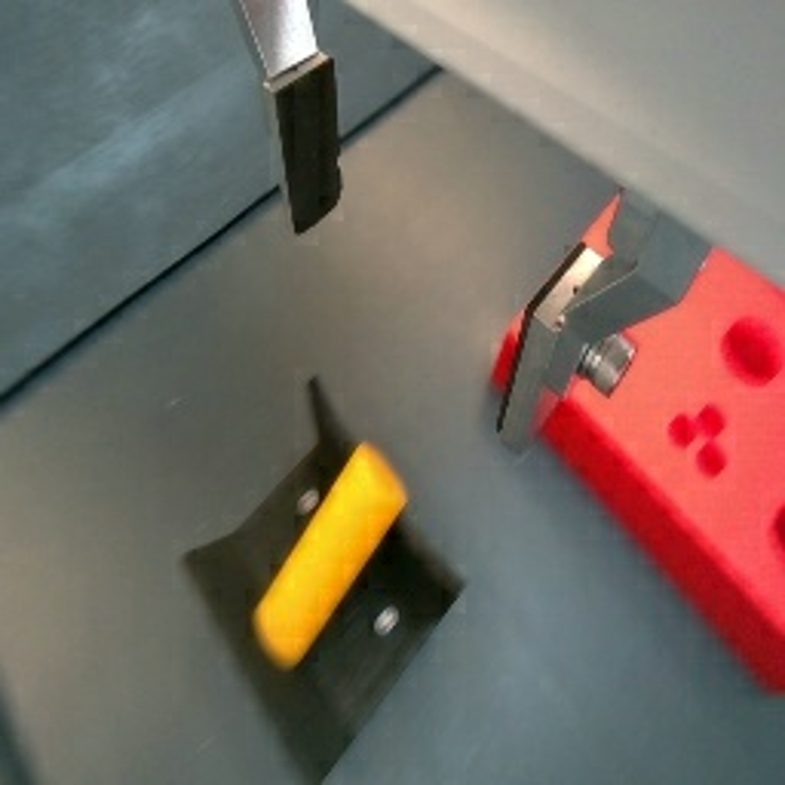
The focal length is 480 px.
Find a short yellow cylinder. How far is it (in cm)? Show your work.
Location: (366, 498)
Edges: (302, 540), (353, 574)
Size in the image = √((353 - 302)² + (574 - 540)²) = 61 px
Real size ≈ 3.2 cm
Distance = focal length × real size / size in the image = 480 × 3.2 / 61 = 25.2 cm
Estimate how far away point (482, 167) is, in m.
0.43
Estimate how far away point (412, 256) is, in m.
0.40
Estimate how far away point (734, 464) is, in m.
0.29
